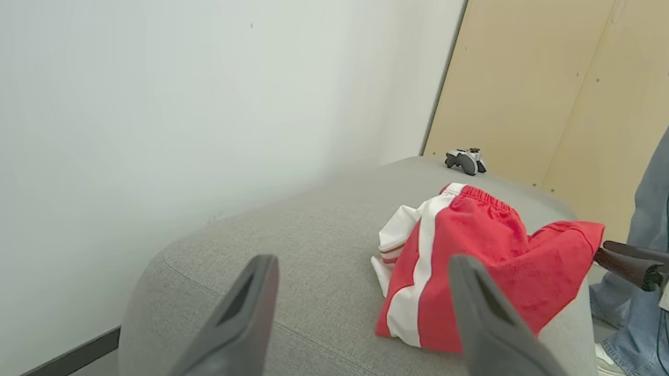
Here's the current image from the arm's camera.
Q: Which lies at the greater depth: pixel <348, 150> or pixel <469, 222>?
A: pixel <348, 150>
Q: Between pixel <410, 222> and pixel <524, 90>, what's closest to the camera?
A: pixel <410, 222>
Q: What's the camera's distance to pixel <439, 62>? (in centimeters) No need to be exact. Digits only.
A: 197
